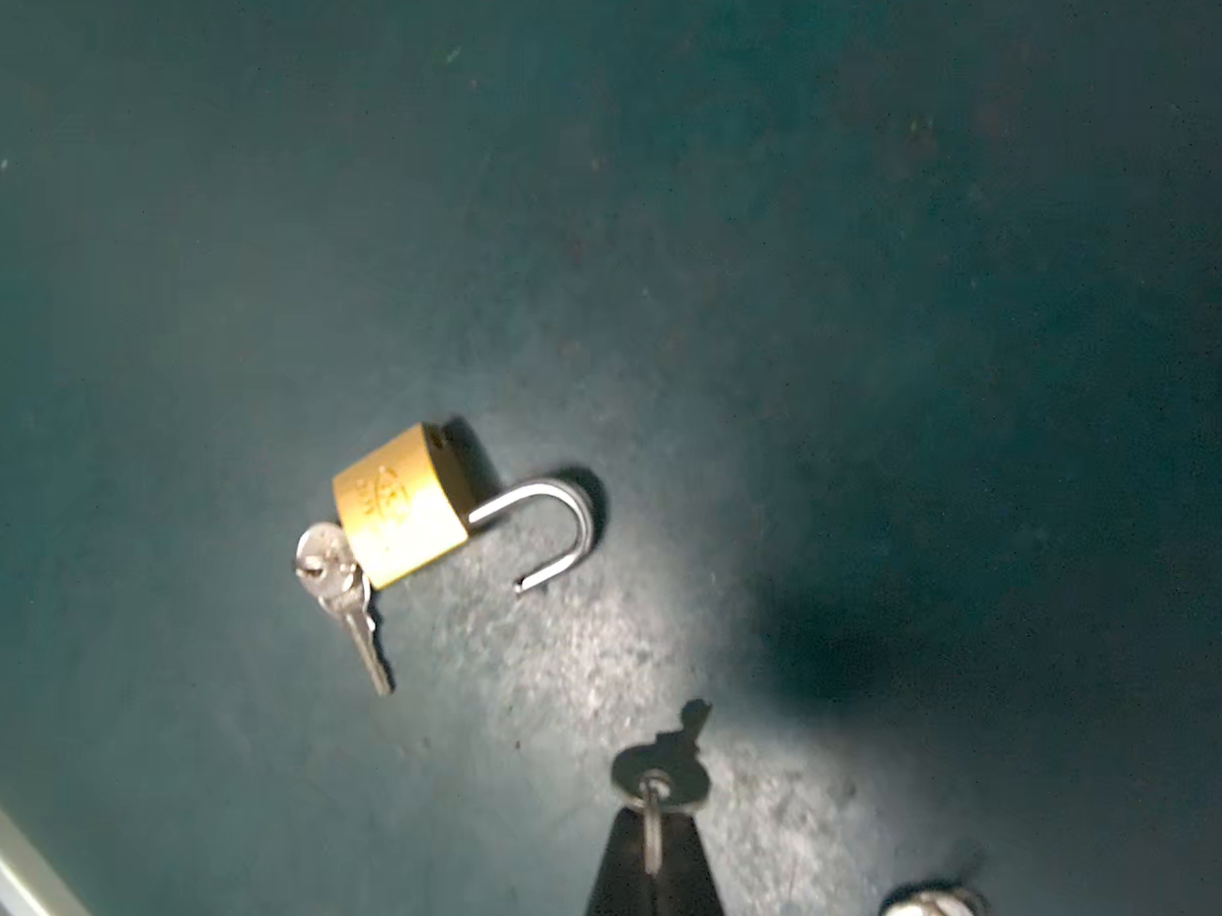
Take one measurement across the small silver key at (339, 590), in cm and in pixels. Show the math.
True size ≈ 3.9 cm
Opposite edges: (308, 528), (390, 692)
Size in the image = √((390 − 308)² + (692 − 528)²) = 183 px
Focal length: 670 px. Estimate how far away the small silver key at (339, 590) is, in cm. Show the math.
Distance = focal length × true size ÷ size in the image = 670 × 3.9 ÷ 183 = 14.3 cm
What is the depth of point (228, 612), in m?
0.158
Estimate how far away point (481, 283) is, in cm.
13.9
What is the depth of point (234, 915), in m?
0.163
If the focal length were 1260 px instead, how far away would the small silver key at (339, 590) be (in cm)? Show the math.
Distance = focal length × true size ÷ size in the image = 1260 × 3.9 ÷ 183 = 26.9 cm
